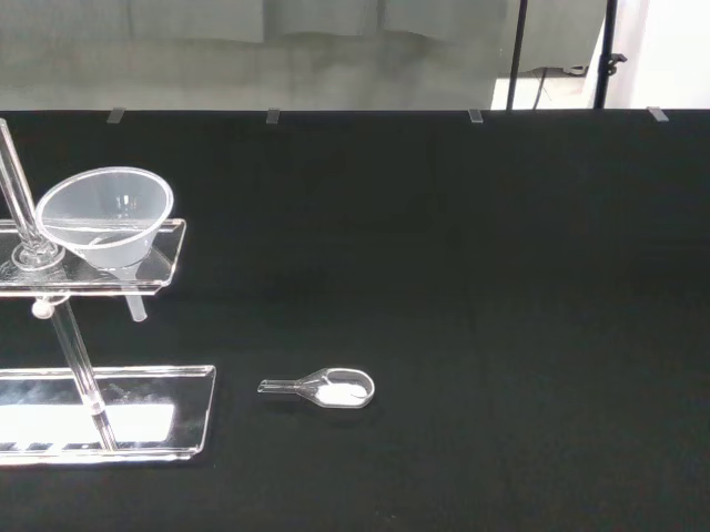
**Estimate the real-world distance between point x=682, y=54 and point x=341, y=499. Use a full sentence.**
The actual distance between point x=682, y=54 and point x=341, y=499 is close to 44.8 inches.

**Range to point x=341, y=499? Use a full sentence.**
From the viewpoint of this photo, point x=341, y=499 is 21.5 inches away.

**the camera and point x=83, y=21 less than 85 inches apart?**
yep

